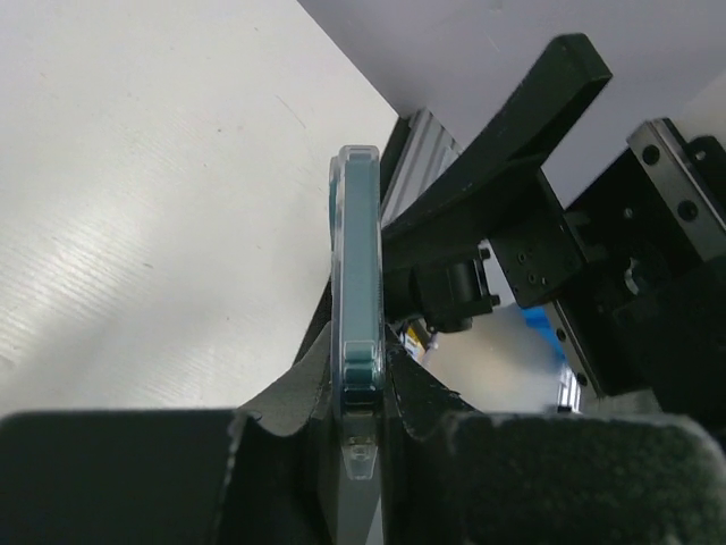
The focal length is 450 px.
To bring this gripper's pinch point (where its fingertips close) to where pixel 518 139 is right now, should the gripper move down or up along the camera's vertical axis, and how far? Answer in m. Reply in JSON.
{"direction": "up", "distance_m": 0.067}

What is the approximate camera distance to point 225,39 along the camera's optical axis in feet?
1.504

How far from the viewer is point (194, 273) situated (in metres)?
0.403

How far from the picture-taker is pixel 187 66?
426mm

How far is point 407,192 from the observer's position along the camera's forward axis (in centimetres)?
62.5

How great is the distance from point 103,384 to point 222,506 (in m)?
0.366

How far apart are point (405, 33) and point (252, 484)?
0.659 m

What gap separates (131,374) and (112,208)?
0.447ft

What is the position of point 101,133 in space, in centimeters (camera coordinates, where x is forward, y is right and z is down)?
(36.5, -21.9, -12.1)

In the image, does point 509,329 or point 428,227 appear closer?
point 428,227

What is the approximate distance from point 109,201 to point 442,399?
369 millimetres

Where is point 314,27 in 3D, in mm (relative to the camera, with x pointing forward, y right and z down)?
(548, -63, -312)

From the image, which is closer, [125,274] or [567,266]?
[567,266]

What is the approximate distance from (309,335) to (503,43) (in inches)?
17.72

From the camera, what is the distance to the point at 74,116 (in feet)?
1.159

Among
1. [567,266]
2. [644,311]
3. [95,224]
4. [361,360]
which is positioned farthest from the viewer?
[95,224]

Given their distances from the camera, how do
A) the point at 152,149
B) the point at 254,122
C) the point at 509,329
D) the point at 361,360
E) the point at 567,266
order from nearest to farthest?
the point at 361,360 < the point at 567,266 < the point at 152,149 < the point at 254,122 < the point at 509,329

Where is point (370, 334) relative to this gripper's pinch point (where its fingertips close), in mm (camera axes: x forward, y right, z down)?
(-50, 3, -5)

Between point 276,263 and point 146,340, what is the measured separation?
146mm

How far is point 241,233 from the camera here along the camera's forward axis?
17.31 inches

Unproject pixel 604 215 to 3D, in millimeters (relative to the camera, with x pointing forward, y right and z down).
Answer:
(176, 95, -26)

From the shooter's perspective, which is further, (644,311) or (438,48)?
(438,48)

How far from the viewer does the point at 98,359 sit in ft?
1.119

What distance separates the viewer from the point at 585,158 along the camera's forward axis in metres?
0.681

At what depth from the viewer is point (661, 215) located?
0.514 ft

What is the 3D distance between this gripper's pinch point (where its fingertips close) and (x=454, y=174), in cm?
7.4

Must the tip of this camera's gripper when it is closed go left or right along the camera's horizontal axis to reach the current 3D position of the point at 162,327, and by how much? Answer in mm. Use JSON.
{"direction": "left", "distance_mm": 171}
